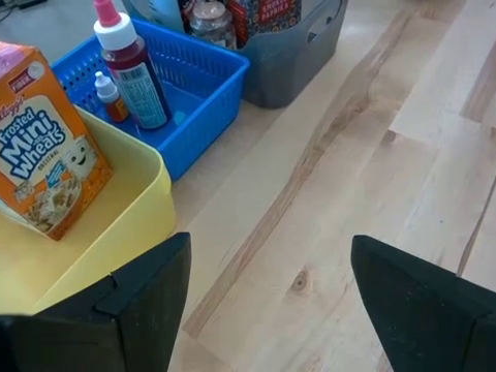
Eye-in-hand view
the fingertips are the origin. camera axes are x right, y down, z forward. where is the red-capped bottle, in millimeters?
(-96, -118, 137)
